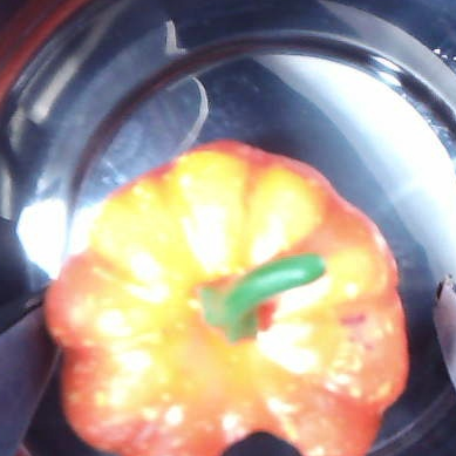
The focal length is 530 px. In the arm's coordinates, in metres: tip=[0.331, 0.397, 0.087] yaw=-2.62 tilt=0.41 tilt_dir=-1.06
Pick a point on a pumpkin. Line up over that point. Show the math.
Pumpkin: pixel (226, 314)
Spot straight below the gripper: (252, 296)
Offset right in the image ≈ -0.005 m
Offset up in the image ≈ 0.004 m
Image right, in the arm's axes = (cos(yaw), sin(yaw)) = (cos(-2.62), sin(-2.62)) = (-0.867, -0.498)
Image up, in the arm's axes = (-sin(yaw), cos(yaw)) = (0.498, -0.867)
Move = offset right · image right + offset up · image up = -0.005 · (-0.867, -0.498) + 0.004 · (0.498, -0.867) = (0.006, -0.001) m
New position = tip + move = (0.331, 0.397) + (0.006, -0.001) = (0.337, 0.396) m
Distance to move = √(0.006² + (-0.001)²) = 0.006 m
Lined up before moving (within 0.02 m)? 0.006 < 0.02, so yes
